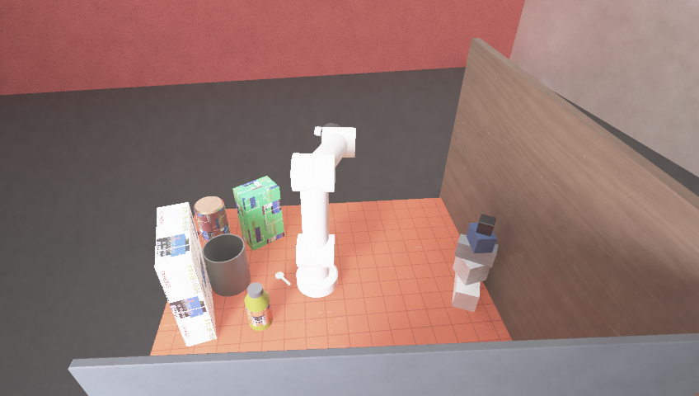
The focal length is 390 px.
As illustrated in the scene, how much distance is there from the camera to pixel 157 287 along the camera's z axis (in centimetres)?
191.6

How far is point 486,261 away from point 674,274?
0.401 m

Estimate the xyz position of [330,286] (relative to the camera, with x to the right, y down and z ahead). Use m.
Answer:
(-0.044, 0.201, 0.881)

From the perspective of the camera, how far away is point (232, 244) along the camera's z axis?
909 millimetres

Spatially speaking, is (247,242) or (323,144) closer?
(323,144)

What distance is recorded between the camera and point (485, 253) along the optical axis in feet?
2.693

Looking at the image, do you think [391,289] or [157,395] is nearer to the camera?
[157,395]

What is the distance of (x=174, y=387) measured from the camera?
11.73 inches

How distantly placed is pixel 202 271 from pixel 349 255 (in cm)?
36.9

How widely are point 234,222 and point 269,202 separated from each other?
0.635 feet

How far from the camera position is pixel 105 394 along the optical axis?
0.979ft

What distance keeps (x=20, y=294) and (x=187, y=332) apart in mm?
1688

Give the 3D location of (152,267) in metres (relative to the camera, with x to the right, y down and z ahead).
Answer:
(-1.023, 0.362, 2.018)

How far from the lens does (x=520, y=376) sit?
32.0cm

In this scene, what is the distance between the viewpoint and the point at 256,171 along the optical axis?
276.3cm

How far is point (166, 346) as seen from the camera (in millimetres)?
785

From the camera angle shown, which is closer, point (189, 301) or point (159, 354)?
point (189, 301)
